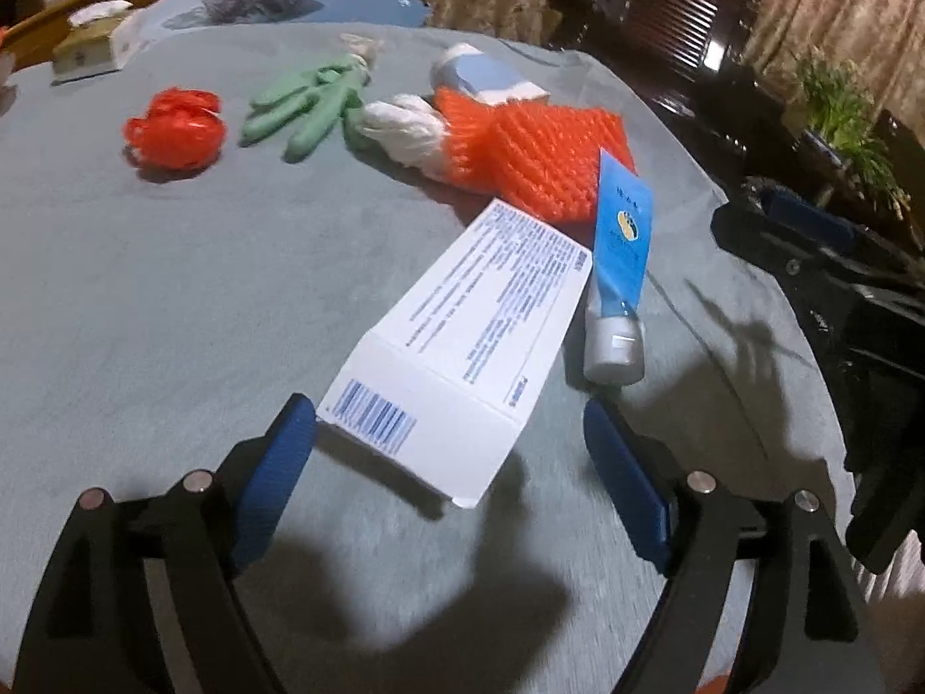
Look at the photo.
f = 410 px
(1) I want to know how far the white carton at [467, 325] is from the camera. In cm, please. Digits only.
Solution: 13.6
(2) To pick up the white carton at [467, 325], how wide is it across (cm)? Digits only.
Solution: 5.4
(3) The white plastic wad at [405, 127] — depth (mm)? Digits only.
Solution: 221
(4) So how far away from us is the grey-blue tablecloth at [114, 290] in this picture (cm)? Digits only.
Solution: 15.0
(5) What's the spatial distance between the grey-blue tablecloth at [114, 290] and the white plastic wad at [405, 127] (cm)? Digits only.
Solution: 18.0
